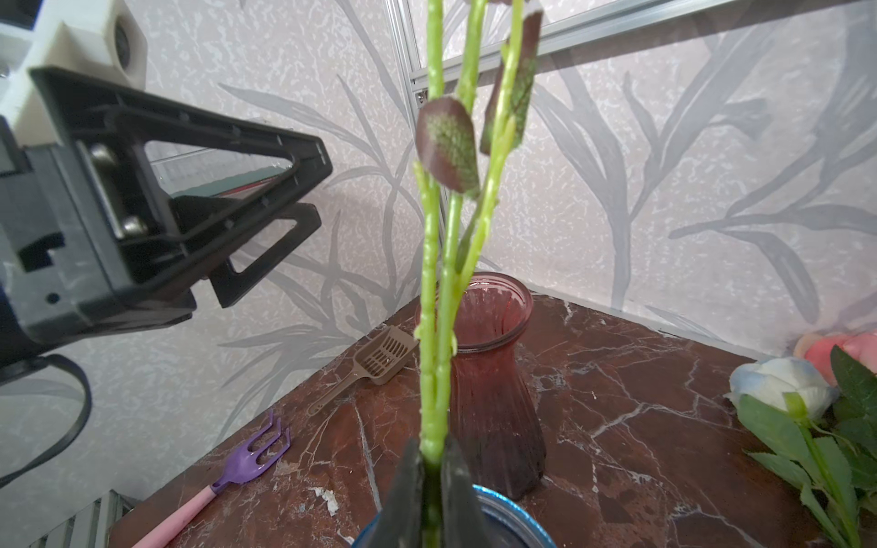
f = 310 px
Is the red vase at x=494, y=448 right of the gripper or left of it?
Right
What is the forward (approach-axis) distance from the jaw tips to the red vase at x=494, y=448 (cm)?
13.3 cm
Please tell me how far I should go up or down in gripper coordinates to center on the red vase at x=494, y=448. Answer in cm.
Down: 18.4 cm
